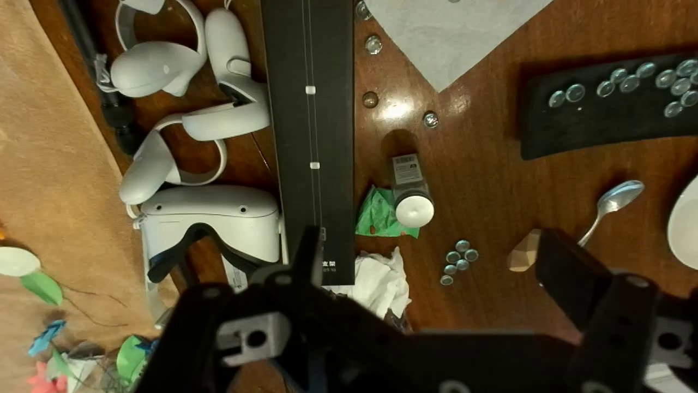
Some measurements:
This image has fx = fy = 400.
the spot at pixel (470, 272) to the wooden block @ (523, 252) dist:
8.4 cm.
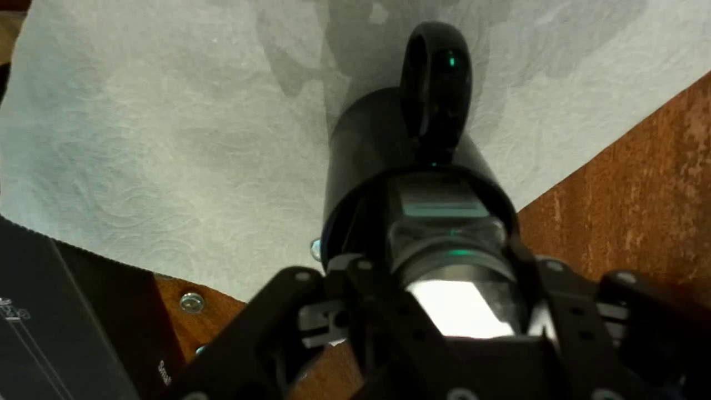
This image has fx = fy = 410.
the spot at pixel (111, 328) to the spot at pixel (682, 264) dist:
39.3 cm.
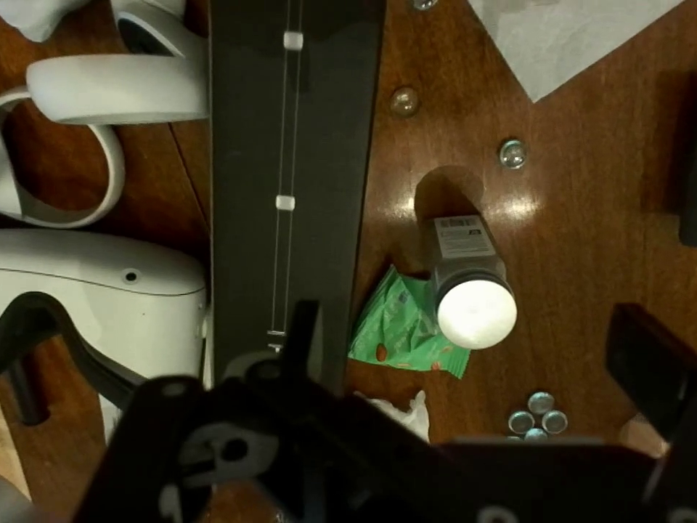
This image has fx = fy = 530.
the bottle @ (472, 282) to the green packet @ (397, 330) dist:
11.5 cm.
